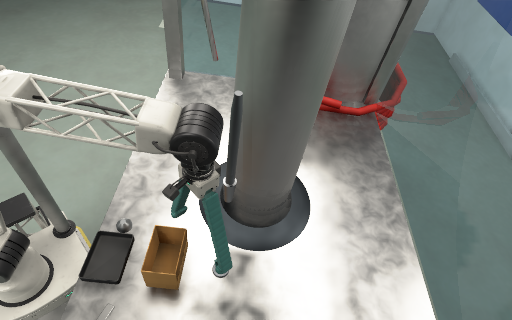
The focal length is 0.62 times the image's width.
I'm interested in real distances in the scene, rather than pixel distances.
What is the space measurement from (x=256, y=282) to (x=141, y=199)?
20.47 inches

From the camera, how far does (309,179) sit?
1355 millimetres

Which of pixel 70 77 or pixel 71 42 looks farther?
pixel 71 42

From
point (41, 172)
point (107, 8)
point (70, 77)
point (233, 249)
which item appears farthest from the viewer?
point (107, 8)

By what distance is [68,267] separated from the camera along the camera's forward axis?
1292 millimetres

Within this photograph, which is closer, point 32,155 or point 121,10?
point 32,155

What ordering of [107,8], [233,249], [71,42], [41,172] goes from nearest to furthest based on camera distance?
[233,249] < [41,172] < [71,42] < [107,8]

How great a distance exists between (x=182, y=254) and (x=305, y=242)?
436 mm

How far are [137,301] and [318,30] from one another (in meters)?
0.895

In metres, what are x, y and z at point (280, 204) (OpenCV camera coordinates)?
(0.086, 0.156, 1.120)

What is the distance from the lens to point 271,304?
100.2cm

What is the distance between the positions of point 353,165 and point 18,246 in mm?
1322

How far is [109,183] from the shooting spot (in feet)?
7.680

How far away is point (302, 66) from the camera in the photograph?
0.679 m

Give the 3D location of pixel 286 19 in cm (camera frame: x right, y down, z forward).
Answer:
(5.8, -26.7, 60.7)

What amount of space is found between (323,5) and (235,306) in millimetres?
857

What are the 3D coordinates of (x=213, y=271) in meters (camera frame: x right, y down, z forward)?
(-0.138, 0.361, 1.035)

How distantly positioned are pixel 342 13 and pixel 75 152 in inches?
96.61

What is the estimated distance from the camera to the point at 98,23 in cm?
378.3

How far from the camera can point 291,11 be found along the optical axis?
59.4cm

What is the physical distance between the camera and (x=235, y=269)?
106.1cm

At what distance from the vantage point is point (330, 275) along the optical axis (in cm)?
108.7

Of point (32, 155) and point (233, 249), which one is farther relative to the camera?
point (32, 155)
